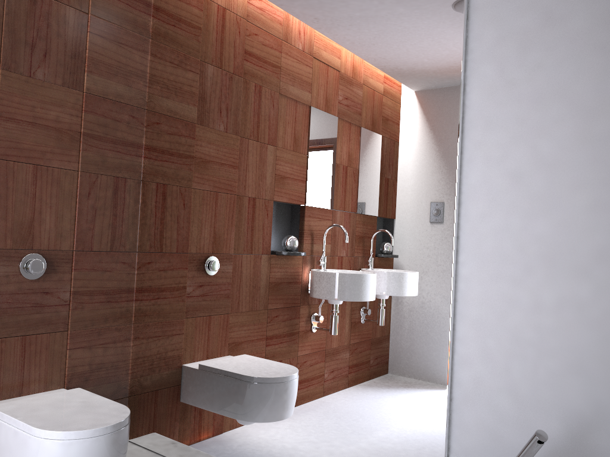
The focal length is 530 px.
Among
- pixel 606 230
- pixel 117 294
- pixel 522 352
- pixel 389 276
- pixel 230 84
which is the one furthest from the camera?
pixel 117 294

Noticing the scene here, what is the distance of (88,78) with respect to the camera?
2123 millimetres

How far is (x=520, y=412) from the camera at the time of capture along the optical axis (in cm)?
138

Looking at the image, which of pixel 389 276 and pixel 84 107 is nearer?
pixel 389 276

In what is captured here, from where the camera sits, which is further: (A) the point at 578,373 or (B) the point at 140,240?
(B) the point at 140,240

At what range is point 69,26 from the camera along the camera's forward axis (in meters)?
2.06

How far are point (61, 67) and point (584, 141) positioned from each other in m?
1.83

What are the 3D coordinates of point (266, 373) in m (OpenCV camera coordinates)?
(-0.14, 0.51, 1.86)

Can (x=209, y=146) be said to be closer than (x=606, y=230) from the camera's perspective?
No

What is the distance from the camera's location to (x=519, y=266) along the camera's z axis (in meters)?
1.40

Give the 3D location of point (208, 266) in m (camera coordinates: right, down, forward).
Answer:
(-0.38, 0.15, 2.06)

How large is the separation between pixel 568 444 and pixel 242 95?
1.54m

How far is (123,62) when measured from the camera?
2250 mm

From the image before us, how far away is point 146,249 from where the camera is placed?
2294mm

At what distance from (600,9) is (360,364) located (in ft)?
3.83

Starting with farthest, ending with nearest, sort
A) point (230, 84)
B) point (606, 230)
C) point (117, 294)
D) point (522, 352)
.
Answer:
point (117, 294) → point (230, 84) → point (522, 352) → point (606, 230)

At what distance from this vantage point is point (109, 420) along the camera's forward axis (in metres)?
1.68

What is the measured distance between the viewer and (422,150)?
1558mm

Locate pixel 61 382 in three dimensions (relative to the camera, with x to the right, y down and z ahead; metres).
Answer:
(-0.95, 0.60, 2.07)

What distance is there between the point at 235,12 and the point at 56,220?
3.48ft

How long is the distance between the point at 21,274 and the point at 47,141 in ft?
1.66

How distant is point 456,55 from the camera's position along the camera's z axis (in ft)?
4.96

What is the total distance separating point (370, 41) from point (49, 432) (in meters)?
1.55
